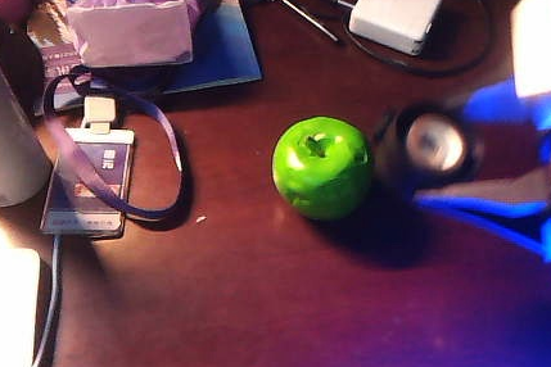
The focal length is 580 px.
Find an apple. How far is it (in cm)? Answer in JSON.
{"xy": [323, 167], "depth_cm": 43.7}
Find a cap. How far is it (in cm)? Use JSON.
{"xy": [425, 144], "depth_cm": 35.3}
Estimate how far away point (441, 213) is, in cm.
50.1
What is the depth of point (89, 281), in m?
0.446
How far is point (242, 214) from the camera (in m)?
0.488
